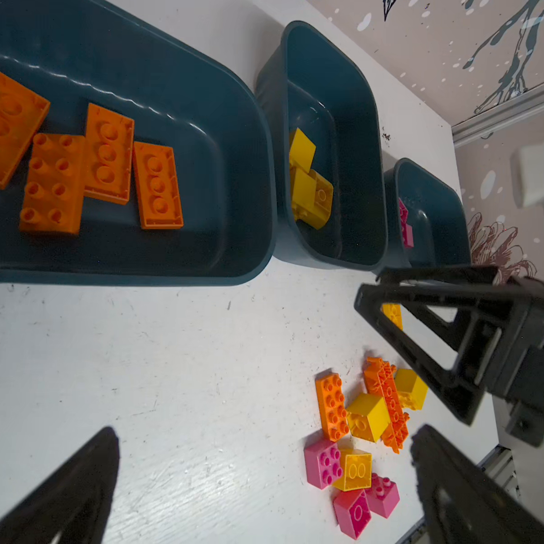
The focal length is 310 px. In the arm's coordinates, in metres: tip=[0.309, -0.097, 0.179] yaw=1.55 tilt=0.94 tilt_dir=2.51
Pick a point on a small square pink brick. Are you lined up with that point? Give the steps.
Small square pink brick: at (383, 495)
Where the gripper would land if it went straight down: (117, 390)
Offset right in the picture: about 0.289 m
Offset up in the picture: about -0.123 m
Picture right, in the arm's axes = (cos(yaw), sin(yaw)) = (cos(1.55), sin(1.55)) = (0.021, 1.000)
Picture up, in the arm's axes = (-sin(yaw), cos(yaw)) = (-1.000, 0.021)
Move = offset right * picture right + offset up * picture up = 0.289 * (0.021, 1.000) + (-0.123) * (-1.000, 0.021) = (0.129, 0.286) m
Goal = tip + move = (0.309, -0.097) + (0.129, 0.286) = (0.438, 0.189) m
Distance to move = sqrt(0.129^2 + 0.286^2) = 0.314 m
Lined up (within 0.02 m)? 0.314 >= 0.02, so no
